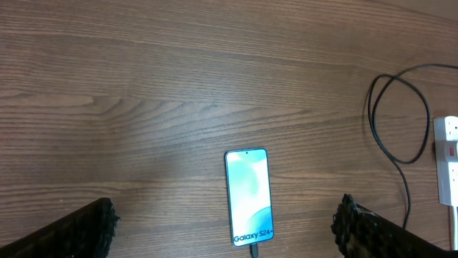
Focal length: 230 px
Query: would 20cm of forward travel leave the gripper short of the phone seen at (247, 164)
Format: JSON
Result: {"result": true}
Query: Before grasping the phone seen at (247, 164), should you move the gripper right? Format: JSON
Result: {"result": true}
